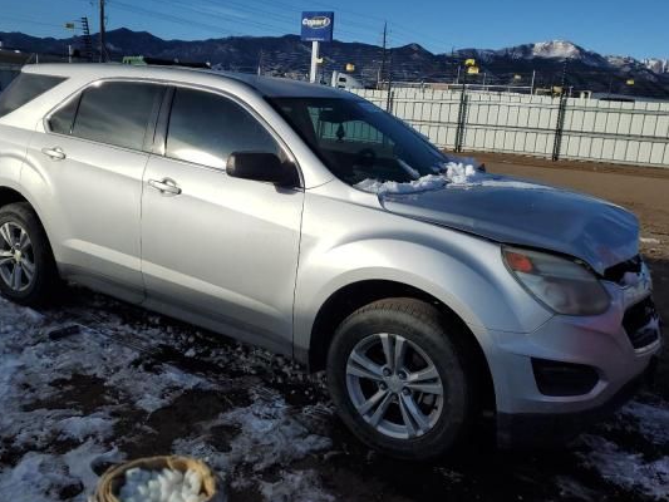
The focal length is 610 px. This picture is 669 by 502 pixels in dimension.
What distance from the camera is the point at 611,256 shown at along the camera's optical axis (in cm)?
287

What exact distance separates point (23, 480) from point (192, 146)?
1918 mm

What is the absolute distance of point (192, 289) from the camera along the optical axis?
3496mm

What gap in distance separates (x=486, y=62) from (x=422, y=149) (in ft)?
125

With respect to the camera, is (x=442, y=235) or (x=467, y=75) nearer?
(x=442, y=235)

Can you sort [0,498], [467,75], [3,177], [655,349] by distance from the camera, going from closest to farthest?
1. [0,498]
2. [655,349]
3. [3,177]
4. [467,75]

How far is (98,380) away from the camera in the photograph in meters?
3.52

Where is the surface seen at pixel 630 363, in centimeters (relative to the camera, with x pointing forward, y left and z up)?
(274, -133, -50)

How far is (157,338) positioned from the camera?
412cm

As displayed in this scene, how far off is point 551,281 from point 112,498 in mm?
1899

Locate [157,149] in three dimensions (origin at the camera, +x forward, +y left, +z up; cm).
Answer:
(366, 108, 61)

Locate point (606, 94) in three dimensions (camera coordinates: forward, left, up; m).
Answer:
(32.22, -14.57, 8.37)

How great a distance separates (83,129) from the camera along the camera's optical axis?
13.2 feet

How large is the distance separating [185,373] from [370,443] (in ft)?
4.25

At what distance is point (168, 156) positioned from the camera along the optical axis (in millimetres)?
3603

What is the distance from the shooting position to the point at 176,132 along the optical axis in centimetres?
363

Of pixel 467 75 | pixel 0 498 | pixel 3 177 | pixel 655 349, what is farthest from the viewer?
pixel 467 75

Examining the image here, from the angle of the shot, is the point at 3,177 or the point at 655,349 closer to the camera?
the point at 655,349

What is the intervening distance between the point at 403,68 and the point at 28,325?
2894 centimetres

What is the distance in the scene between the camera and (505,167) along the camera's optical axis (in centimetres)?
1825

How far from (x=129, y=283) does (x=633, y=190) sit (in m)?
13.3

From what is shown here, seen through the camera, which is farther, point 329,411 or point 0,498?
point 329,411

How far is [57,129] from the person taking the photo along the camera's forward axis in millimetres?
4136
